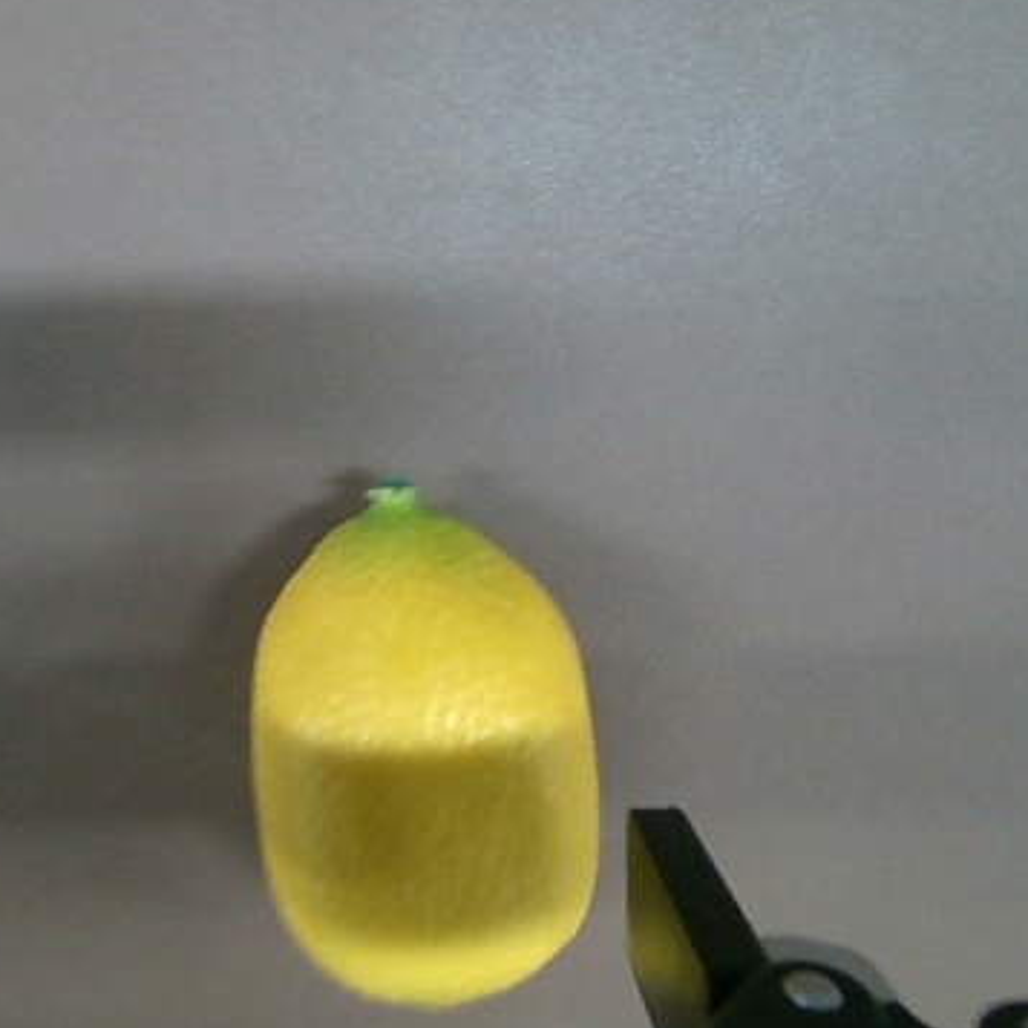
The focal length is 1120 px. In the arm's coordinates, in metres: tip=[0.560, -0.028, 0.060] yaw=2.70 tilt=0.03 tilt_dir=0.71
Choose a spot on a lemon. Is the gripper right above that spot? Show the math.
Lemon: at (421, 721)
Going straight down, the gripper lands at: (306, 790)
Offset right in the image ≈ 0.019 m
Offset up in the image ≈ 0.012 m
Image right, in the arm's axes = (cos(yaw), sin(yaw)) = (cos(2.70), sin(2.70)) = (-0.904, 0.427)
Image up, in the arm's axes = (-sin(yaw), cos(yaw)) = (-0.427, -0.904)
Move = offset right × image right + offset up × image up = 0.019 × (-0.904, 0.427) + 0.012 × (-0.427, -0.904) = (-0.022, -0.003) m
Goal = tip + move = (0.560, -0.028) + (-0.022, -0.003) = (0.538, -0.031) m
Distance to move = √((-0.022)² + (-0.003)²) = 0.022 m
Lined up (within 0.02 m)? 0.022 ≥ 0.02, so no
